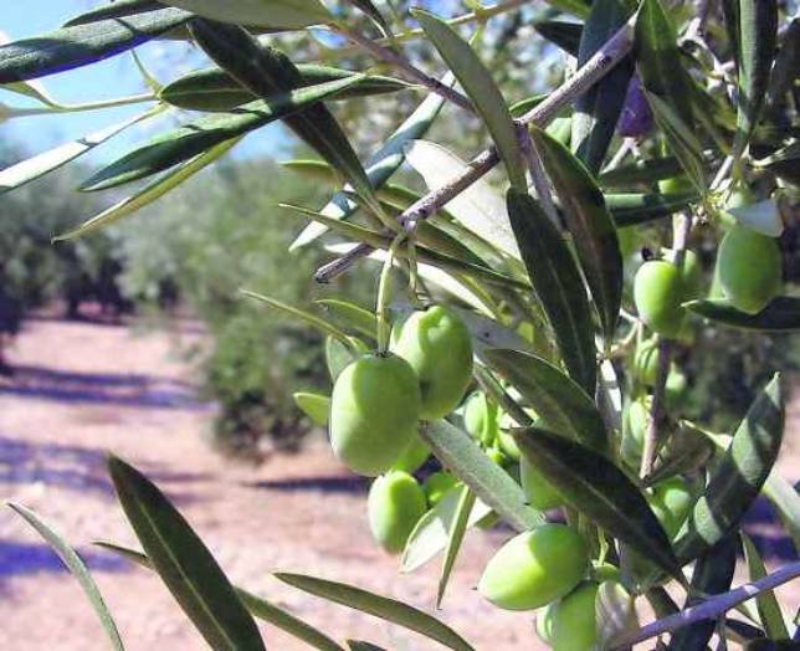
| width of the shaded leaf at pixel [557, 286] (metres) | 0.010 |
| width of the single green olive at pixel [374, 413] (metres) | 0.018 |
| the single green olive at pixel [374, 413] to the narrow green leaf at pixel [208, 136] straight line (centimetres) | 7.5 |
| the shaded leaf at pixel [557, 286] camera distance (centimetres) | 36.3 |
